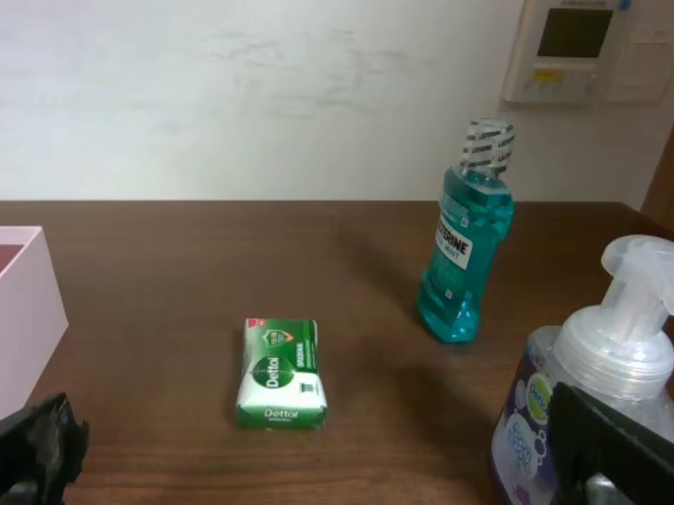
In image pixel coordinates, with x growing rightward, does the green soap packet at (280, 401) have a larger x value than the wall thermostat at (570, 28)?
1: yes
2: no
2
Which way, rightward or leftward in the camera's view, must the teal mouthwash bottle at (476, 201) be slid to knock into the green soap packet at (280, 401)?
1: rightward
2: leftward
2
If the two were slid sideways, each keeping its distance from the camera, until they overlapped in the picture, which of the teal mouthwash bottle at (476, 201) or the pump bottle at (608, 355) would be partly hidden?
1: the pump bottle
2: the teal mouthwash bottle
2
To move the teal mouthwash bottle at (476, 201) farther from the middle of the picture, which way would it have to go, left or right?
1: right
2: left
1
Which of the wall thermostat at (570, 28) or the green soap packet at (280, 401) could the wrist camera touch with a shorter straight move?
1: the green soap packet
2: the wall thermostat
1
